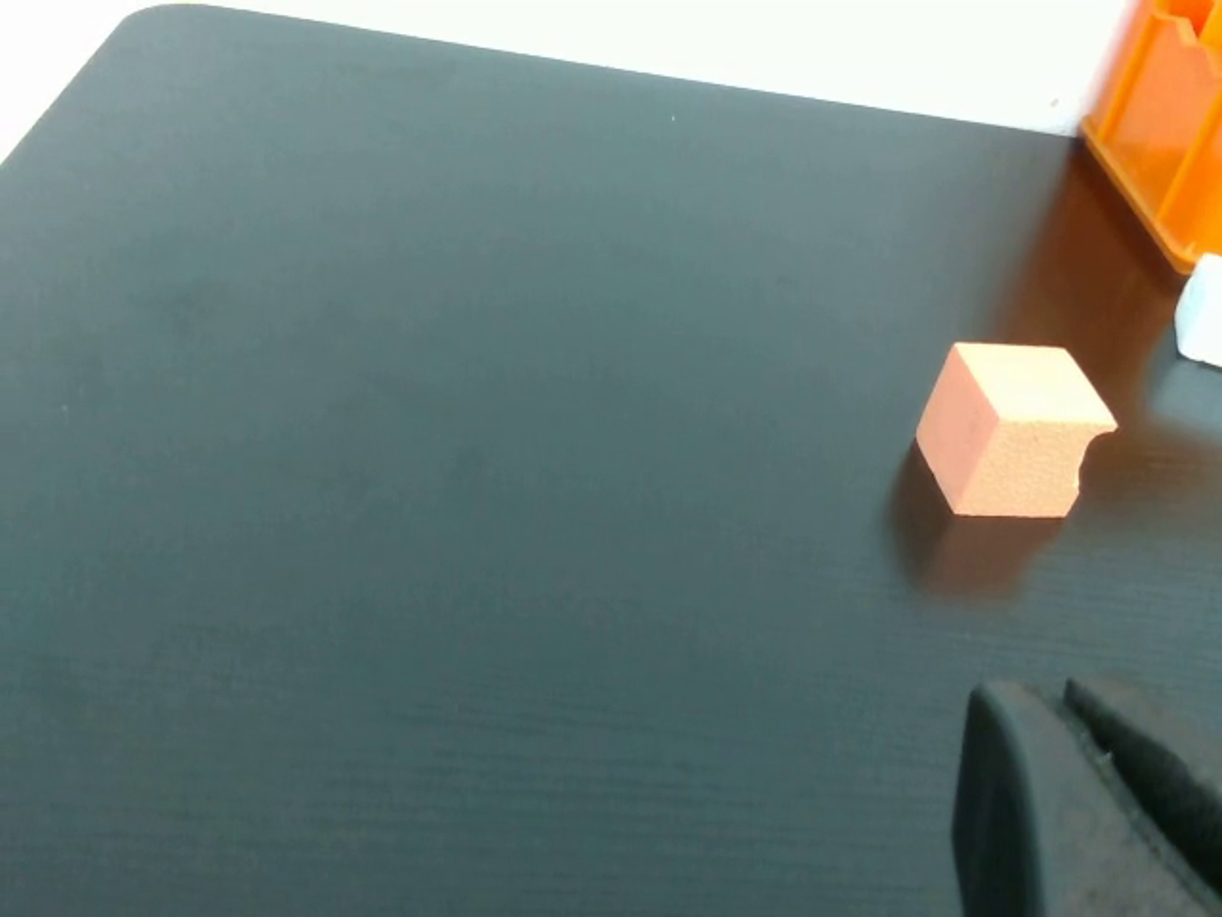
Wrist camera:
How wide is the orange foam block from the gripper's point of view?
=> about 5.3 cm
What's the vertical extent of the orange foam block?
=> about 3.7 cm
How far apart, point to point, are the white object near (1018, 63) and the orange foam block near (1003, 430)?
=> about 31.3 cm
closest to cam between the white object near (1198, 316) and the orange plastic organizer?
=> the white object
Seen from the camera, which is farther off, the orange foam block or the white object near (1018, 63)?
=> the white object
